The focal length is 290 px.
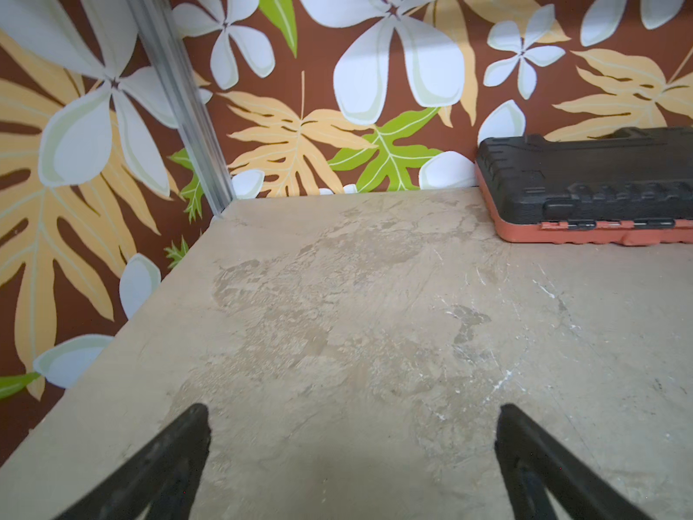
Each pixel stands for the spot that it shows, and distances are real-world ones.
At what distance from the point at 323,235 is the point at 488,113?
294mm

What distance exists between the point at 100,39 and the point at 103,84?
4.9cm

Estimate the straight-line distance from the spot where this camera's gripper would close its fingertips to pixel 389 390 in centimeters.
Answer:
13.8

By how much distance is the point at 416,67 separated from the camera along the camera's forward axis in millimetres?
402

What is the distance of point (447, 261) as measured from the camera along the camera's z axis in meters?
0.32

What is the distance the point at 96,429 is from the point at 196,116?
15.92 inches

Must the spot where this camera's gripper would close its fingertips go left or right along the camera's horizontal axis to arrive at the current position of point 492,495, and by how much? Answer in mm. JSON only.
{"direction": "right", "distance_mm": 83}

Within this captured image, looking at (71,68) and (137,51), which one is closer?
(71,68)

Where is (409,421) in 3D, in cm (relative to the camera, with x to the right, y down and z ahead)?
(4.4, 10.5, 20.4)

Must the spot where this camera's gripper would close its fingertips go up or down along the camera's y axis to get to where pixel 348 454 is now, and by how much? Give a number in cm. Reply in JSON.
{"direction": "down", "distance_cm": 7.0}

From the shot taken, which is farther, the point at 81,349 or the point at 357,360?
the point at 81,349

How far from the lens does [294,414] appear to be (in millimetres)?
219

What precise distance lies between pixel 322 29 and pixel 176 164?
0.29 metres

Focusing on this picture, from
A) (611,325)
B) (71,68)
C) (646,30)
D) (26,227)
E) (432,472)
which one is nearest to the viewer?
(432,472)

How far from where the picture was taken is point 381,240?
368 millimetres

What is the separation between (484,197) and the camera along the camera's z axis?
39.9 centimetres

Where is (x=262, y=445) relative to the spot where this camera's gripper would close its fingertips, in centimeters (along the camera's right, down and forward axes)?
(-6.0, 7.1, 11.2)

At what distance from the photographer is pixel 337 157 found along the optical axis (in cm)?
49.2

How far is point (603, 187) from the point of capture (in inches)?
11.22

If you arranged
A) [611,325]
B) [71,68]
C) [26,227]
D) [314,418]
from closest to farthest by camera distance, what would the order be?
[314,418] < [611,325] < [26,227] < [71,68]

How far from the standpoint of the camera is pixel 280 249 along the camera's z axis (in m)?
0.38

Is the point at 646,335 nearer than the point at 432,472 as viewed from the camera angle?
No

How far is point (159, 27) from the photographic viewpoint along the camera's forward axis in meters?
0.40

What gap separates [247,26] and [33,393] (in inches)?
18.27

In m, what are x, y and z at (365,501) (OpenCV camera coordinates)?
(0.012, 0.134, 0.175)

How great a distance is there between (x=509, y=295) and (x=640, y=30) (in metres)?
0.36

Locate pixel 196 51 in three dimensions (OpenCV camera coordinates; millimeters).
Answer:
(-220, -286, 432)
